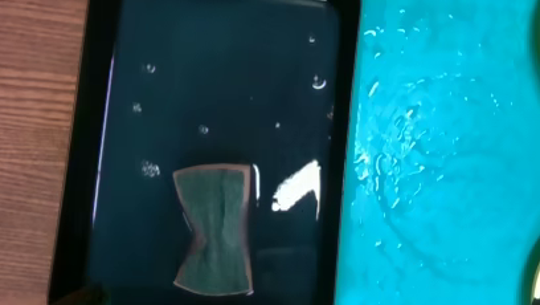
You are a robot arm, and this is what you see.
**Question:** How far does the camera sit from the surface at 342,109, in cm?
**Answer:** approximately 33.2 cm

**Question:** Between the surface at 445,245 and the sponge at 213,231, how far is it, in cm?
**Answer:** approximately 18.3 cm

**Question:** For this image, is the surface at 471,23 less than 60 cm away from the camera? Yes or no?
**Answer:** yes

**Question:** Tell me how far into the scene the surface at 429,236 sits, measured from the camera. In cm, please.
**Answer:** approximately 33.4 cm

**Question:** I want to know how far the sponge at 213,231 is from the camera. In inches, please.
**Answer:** approximately 12.2 in

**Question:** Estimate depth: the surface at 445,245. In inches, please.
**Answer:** approximately 13.1 in

